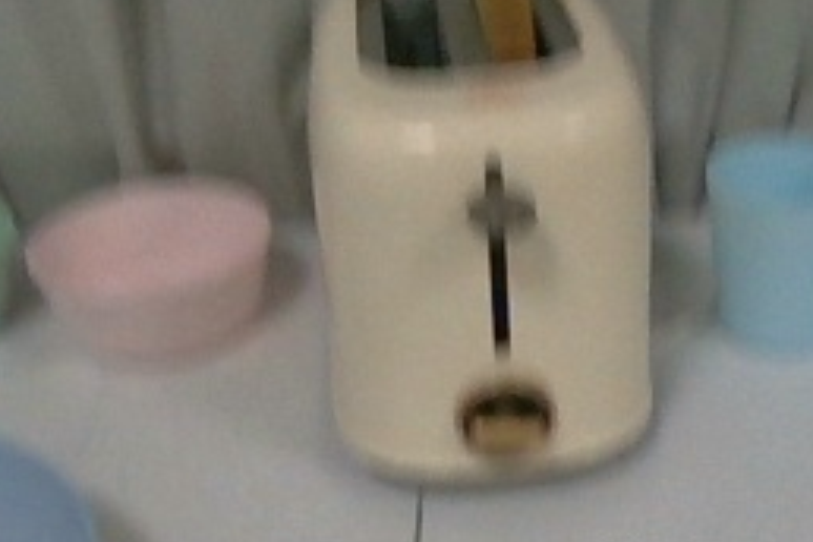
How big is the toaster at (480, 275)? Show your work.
Real span ≈ 18.0 cm
Edges: (480, 29), (480, 480)
Span in pixels = 480 - 29 = 451 px
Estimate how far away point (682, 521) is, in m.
0.488
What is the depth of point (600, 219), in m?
0.458
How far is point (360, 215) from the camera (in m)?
0.452
